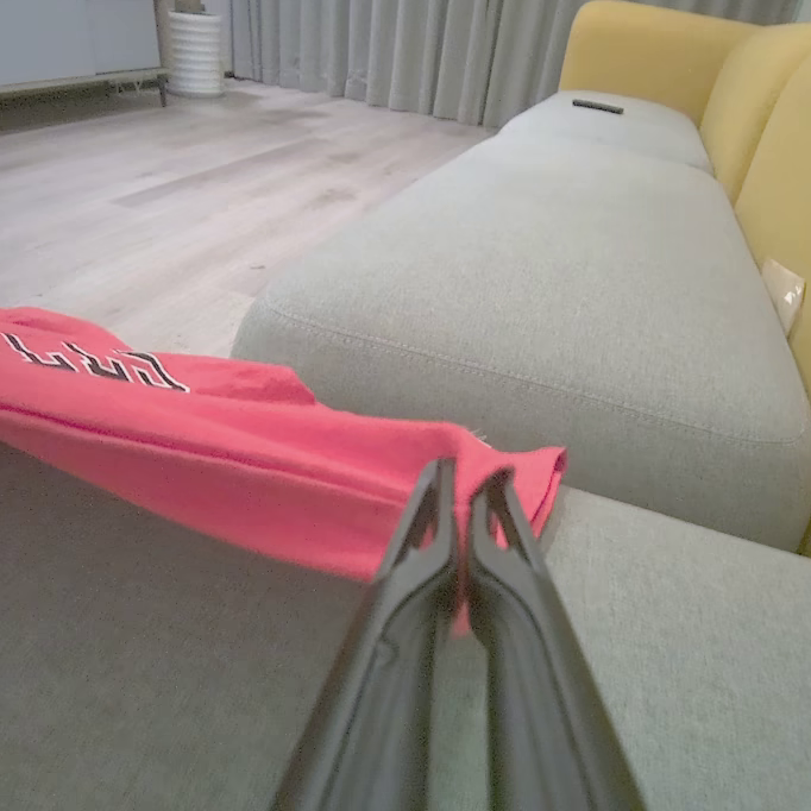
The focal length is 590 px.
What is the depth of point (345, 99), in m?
3.48
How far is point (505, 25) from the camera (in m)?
3.08
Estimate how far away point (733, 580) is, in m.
0.30
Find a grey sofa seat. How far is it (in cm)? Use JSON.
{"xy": [533, 307], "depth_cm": 55.3}
